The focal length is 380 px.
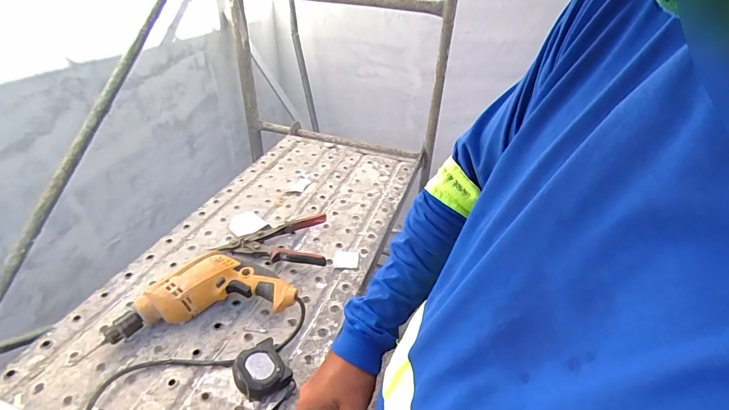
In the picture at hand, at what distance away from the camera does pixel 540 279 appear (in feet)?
0.665

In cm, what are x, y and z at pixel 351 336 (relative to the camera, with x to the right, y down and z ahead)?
(-1.4, 13.8, 40.2)

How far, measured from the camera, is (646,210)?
0.516ft

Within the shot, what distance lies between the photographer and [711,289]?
5.16 inches

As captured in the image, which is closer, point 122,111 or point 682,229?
point 682,229

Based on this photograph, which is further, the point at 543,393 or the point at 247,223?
the point at 247,223

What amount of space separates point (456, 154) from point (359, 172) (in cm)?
61.8

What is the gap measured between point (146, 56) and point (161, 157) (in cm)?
26.8

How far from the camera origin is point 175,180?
45.55 inches

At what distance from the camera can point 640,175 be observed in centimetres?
16.2

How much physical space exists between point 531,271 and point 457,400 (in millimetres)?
94

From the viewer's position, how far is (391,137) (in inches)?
62.68

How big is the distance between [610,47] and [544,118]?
0.164ft

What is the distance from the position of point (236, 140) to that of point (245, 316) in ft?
3.051

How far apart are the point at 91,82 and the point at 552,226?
0.967m

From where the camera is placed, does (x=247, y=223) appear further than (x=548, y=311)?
Yes

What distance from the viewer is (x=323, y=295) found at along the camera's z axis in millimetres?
672

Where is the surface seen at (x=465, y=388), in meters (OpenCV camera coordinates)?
(0.062, 0.112, 0.234)

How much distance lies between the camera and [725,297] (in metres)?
0.126

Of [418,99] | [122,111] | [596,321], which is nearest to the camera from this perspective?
[596,321]

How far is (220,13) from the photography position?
3.672ft

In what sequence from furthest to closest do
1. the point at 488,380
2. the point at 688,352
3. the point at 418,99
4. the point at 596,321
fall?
1. the point at 418,99
2. the point at 488,380
3. the point at 596,321
4. the point at 688,352

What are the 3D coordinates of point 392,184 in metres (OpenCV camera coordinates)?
(0.074, -0.053, 0.985)
